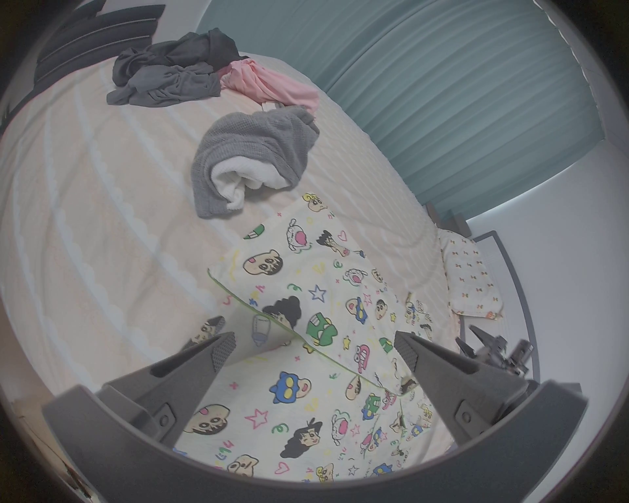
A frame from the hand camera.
- the surface at (331,226) depth: 31.4 centimetres
- distance from the surface at (310,217) to the surface at (331,226): 4.7 centimetres
- straight-line distance the surface at (359,183) to the surface at (398,160): 106.1 centimetres
- depth excess of the surface at (415,151) over the surface at (359,183): 60.5 centimetres
- nearer of the surface at (398,160) and the surface at (391,182): the surface at (391,182)
